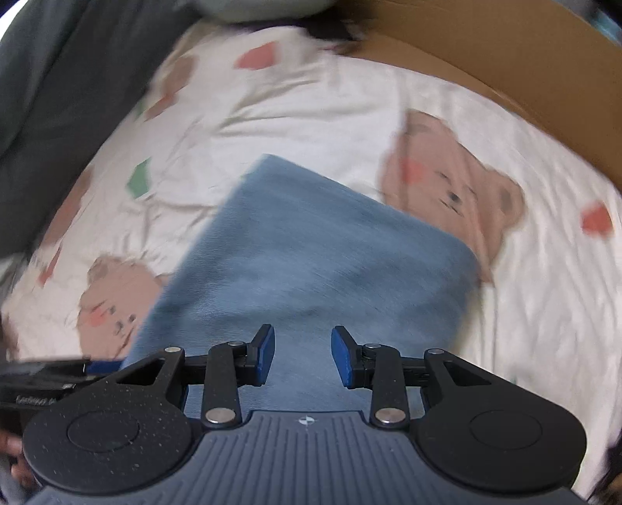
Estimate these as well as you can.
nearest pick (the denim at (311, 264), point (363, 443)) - Point (363, 443).
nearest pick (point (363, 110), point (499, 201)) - Point (499, 201).
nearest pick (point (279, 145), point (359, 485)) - Point (359, 485).
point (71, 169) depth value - 40.2 centimeters.
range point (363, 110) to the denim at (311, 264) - 22.5 centimeters.
